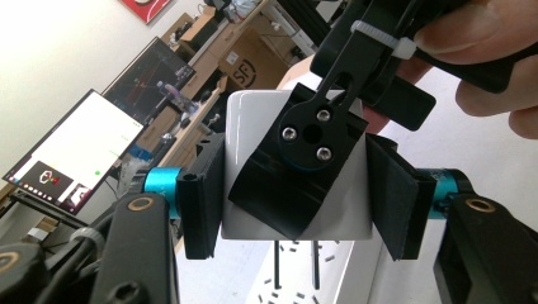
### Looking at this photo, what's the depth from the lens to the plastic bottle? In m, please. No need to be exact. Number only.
1.60

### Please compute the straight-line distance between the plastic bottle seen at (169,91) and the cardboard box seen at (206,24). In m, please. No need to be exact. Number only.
1.37

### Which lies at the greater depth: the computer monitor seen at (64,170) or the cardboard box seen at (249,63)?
cardboard box

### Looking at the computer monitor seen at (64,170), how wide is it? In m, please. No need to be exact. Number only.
0.36

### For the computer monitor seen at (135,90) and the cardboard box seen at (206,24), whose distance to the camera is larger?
cardboard box

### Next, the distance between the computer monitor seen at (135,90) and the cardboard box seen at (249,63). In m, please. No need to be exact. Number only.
1.23

